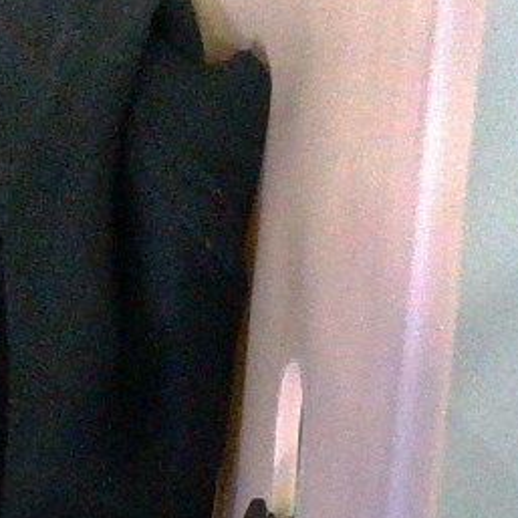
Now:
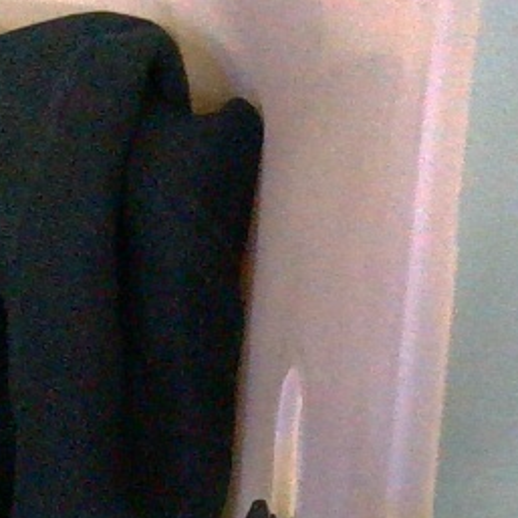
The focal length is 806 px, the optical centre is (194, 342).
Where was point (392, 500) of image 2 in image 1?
moved
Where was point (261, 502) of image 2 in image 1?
on the gripper
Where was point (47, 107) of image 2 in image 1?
moved
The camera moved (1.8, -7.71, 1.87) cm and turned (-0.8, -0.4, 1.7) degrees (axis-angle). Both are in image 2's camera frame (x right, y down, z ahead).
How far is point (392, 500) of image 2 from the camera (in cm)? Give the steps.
Same point in image 1: it moved, so can't triangulate
Depth by eye ≈ 6.2 cm
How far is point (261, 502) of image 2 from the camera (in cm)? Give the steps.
Same point in image 1: it moves with the camera, so can't triangulate
Depth by eye ≈ 9.8 cm
